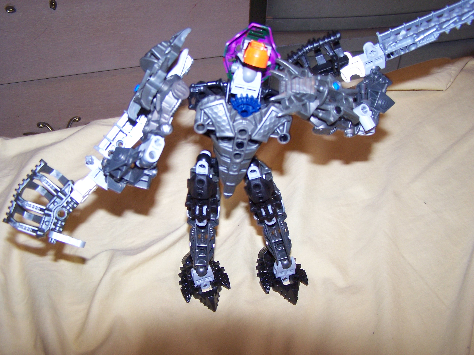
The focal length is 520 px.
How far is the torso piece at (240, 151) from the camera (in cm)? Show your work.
Endpoints: (224, 97), (224, 196)
True size ~ 6.5 cm
Apparent size = 196 - 97 = 99 px
Depth = focal length * true size / apparent size = 520 * 6.5 / 99 = 34.1 cm
